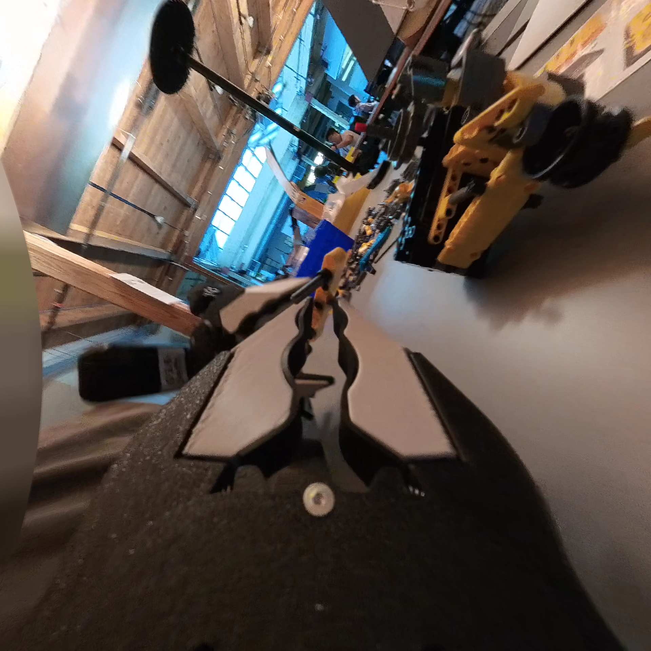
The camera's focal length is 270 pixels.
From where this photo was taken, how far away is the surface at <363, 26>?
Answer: 391 mm
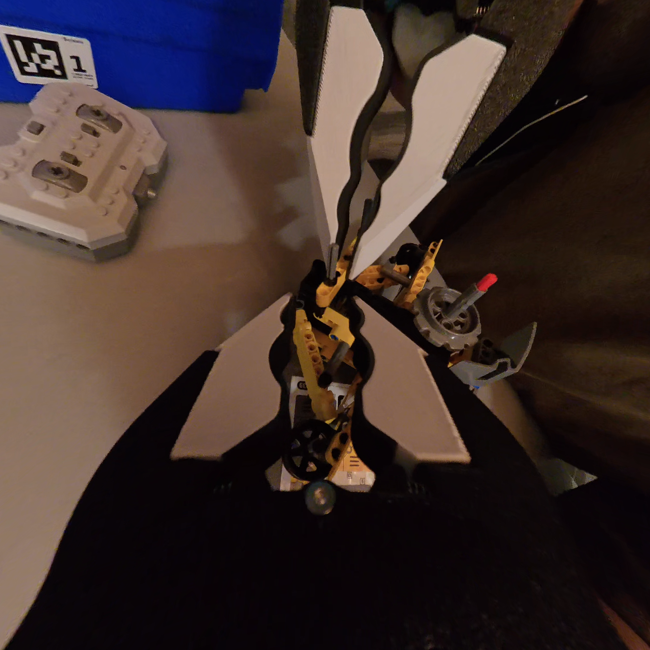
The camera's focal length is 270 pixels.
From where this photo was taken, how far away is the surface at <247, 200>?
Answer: 237 mm
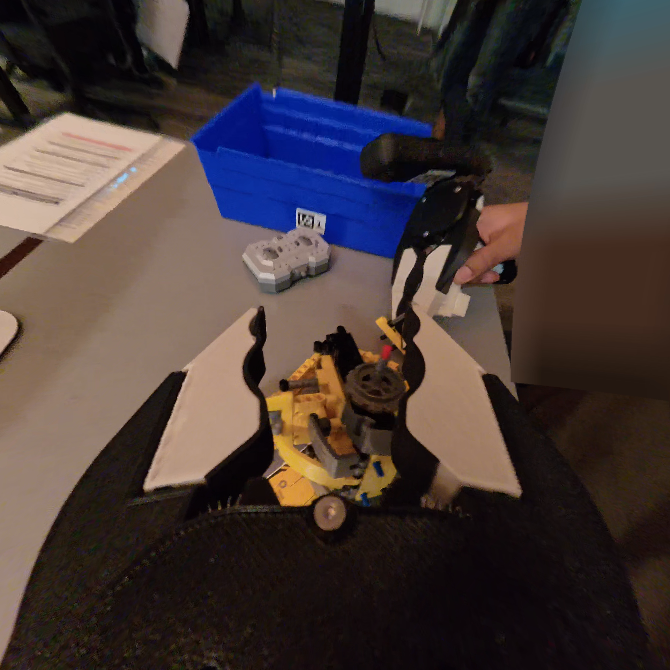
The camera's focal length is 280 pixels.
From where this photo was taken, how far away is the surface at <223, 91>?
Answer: 2355 mm
